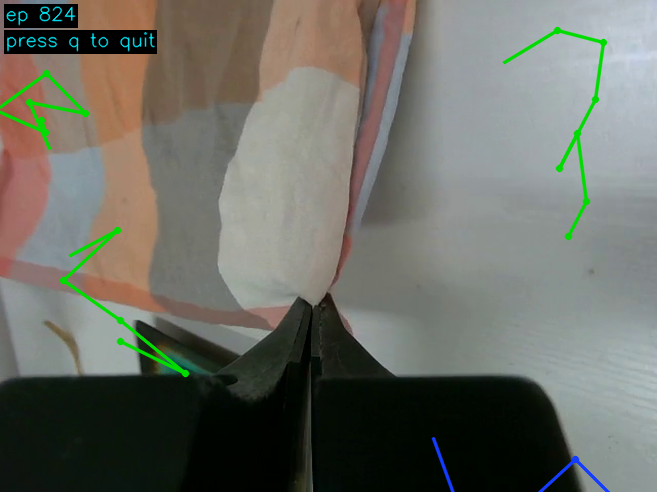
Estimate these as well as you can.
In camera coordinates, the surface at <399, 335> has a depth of 24.0 cm.
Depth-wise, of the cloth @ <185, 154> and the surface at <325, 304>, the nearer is the surface at <325, 304>.
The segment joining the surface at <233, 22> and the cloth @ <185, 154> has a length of 9.5 cm.
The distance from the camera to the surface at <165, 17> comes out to 26.3 cm.
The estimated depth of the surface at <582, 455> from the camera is 20.1 cm.
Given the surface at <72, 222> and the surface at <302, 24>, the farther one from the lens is the surface at <72, 222>.
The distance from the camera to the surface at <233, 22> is 23.1 cm.
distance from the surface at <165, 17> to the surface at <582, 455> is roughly 35.2 cm
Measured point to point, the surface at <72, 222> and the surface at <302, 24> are 32.9 cm apart.
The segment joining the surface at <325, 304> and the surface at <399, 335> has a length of 12.2 cm.
